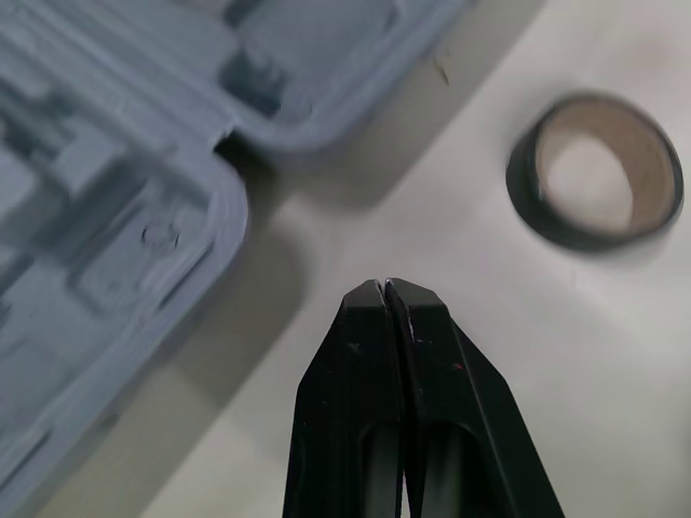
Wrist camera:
Query: Please compute the straight-line distance between the spot at 551,381 and the tape roll at 596,174.
A) 98 mm
B) 298 mm
C) 56 mm
D) 171 mm
Result: C) 56 mm
Query: Please compute the straight-line distance between the spot at 673,323 and the spot at 582,390.
A) 31 mm
B) 17 mm
Result: A) 31 mm
Query: Please compute the straight-line distance between the spot at 398,234 and the spot at 461,285.
Result: 20 mm
Query: Please compute the straight-line distance between the spot at 675,335 and the spot at 245,425.
A) 106 mm
B) 52 mm
C) 25 mm
Result: A) 106 mm
